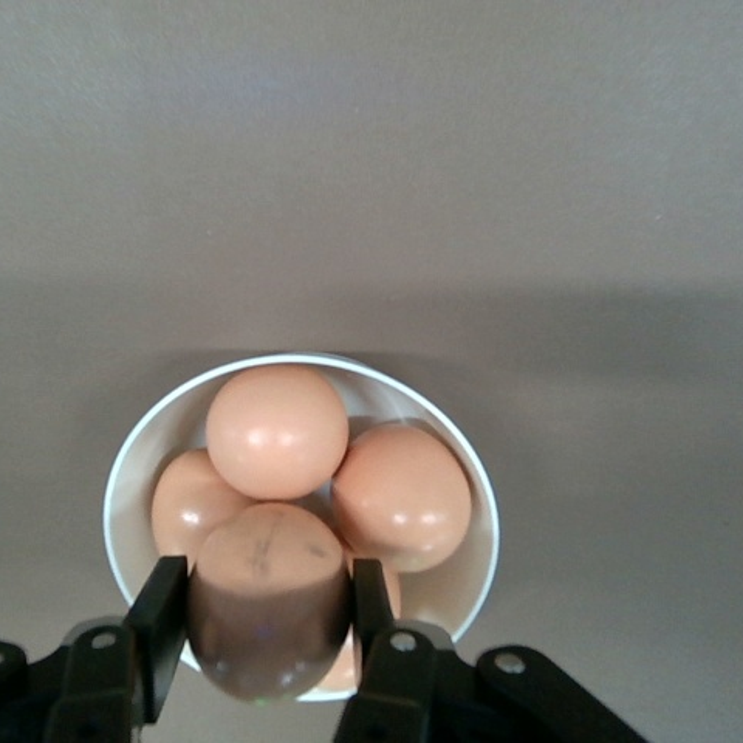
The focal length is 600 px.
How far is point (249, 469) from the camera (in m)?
0.166
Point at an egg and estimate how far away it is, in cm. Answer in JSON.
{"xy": [271, 596], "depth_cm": 14.2}
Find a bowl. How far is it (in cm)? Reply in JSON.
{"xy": [129, 463], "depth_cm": 18.5}
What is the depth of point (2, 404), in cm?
22.0
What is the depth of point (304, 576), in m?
0.147
